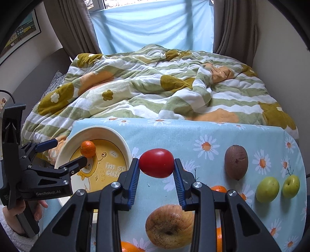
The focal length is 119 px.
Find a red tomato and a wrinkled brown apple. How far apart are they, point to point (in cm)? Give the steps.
Red tomato: at (156, 163), depth ≈ 10.6 cm
Wrinkled brown apple: at (169, 229), depth ≈ 10.7 cm
Gap across the image ≈ 8.9 cm
Depth gap = 10.7 − 10.6 = 0.1 cm
Total distance = √(gap across the image² + depth gap²) = √(8.9² + 0.1²) = 8.9 cm
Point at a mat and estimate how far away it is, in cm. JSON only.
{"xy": [174, 132], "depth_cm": 25.0}
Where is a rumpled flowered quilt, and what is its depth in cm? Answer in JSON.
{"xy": [145, 87], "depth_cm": 60.3}
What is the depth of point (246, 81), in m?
0.572
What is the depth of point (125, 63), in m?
0.701
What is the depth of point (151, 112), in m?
0.501
